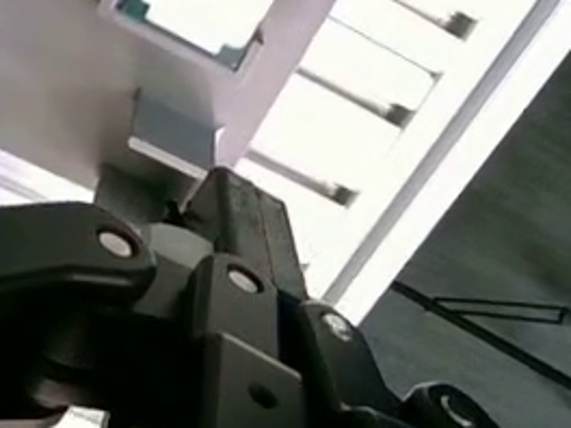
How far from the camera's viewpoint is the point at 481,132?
352 mm

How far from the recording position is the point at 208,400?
0.087m

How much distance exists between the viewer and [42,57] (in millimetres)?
317

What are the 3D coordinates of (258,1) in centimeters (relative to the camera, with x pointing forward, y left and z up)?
(29.8, 1.0, 7.2)

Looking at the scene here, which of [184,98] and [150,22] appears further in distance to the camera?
[184,98]

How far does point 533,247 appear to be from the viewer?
1.390 m

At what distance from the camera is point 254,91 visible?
330 millimetres

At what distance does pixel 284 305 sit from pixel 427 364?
139.1 centimetres

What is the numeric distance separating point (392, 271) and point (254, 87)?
4.17 inches

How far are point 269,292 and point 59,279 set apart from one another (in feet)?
0.110

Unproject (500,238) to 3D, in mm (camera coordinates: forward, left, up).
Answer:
(1376, -327, -41)

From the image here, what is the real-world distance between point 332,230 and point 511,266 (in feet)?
3.580

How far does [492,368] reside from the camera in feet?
4.887

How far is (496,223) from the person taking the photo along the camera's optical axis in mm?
1362

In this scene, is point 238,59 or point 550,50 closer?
point 238,59

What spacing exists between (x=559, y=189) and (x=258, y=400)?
1311 millimetres

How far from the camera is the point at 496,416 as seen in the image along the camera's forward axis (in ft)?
5.046

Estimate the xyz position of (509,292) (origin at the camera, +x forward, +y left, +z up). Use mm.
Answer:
(1429, -355, -129)

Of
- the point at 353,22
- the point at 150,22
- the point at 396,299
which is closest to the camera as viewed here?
the point at 150,22

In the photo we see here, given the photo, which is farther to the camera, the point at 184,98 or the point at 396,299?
the point at 396,299

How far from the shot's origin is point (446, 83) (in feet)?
1.120

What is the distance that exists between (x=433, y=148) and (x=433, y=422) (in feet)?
0.816

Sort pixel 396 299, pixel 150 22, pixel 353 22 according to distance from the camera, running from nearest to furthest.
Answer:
pixel 150 22 < pixel 353 22 < pixel 396 299
